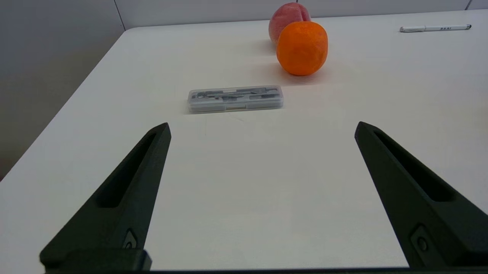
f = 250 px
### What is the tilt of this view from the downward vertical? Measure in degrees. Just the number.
47

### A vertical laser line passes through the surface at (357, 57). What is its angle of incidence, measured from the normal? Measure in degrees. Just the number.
0

